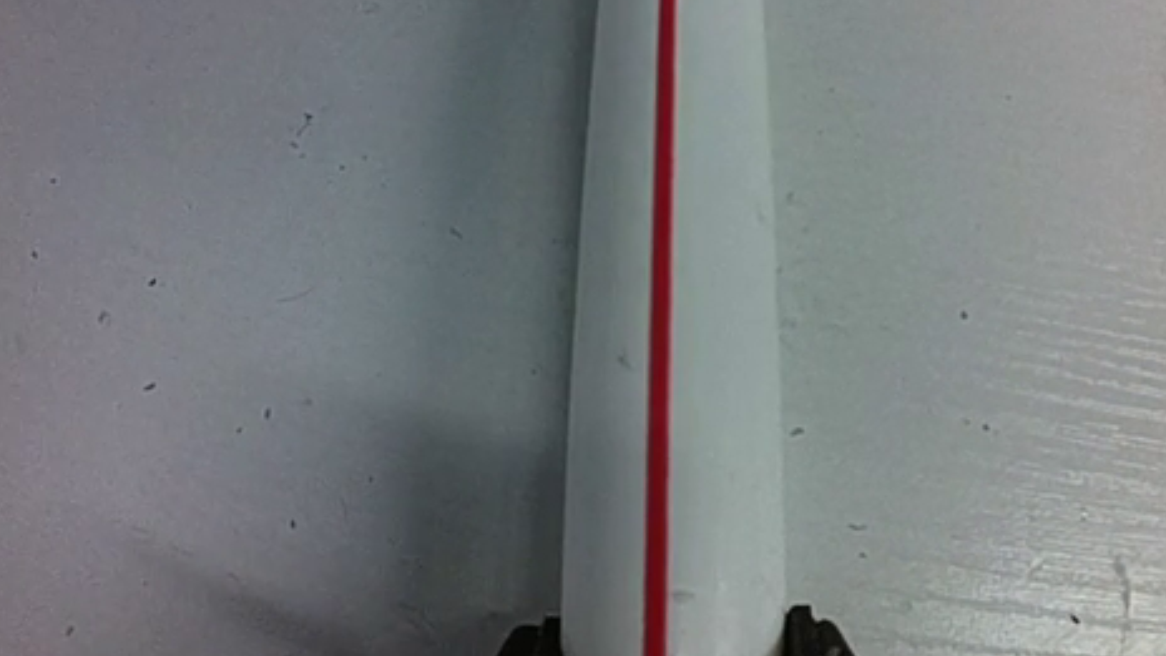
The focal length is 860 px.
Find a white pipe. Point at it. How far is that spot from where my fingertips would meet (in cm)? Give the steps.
Where the fingertips would meet: pixel (684, 653), depth ≈ 9.4 cm
White pipe: pixel (717, 589), depth ≈ 8.8 cm
Ahead = object depth - fingertip depth = 8.8 - 9.4 = -0.6 cm
Right of the fingertips ≈ 0.4 cm
Down from the fingertips ≈ -1.1 cm
Straight-line distance = sqrt(ahead^2 + right^2 + down^2) = sqrt((-0.6)^2 + 0.4^2 + (-1.1)^2) = 1.3 cm
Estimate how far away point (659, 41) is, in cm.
12.6
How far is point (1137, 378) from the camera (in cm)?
10.9
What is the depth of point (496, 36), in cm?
15.2
